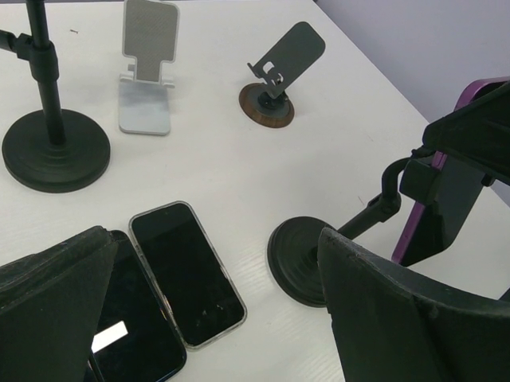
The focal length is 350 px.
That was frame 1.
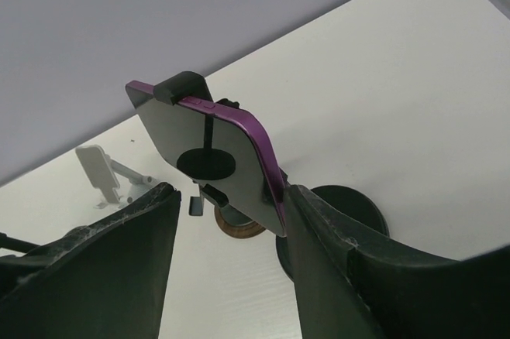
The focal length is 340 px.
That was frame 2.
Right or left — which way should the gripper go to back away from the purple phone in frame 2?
right
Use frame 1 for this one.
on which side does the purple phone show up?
right
